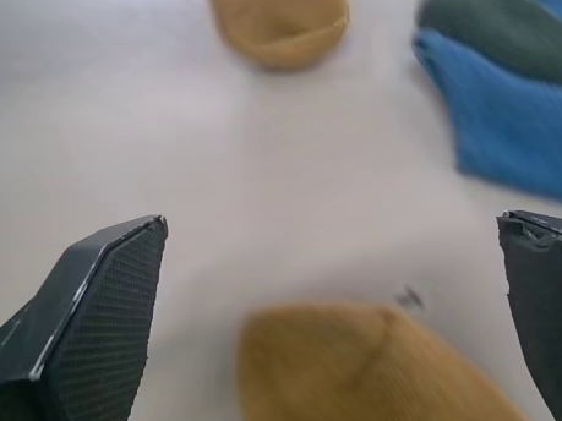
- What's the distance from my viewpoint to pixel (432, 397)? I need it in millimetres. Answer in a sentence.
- The depth of pixel (432, 397) is 122 millimetres.
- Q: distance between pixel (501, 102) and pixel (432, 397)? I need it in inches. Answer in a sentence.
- The real-world distance between pixel (501, 102) and pixel (432, 397) is approximately 5.3 inches.
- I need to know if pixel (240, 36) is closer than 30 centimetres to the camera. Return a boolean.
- True
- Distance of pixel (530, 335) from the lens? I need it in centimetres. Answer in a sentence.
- The camera is separated from pixel (530, 335) by 8.6 centimetres.
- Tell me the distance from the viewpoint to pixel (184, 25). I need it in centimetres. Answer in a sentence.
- The distance between the lens and pixel (184, 25) is 24.8 centimetres.
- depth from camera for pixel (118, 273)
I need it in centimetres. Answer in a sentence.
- The distance between the lens and pixel (118, 273) is 7.8 centimetres.
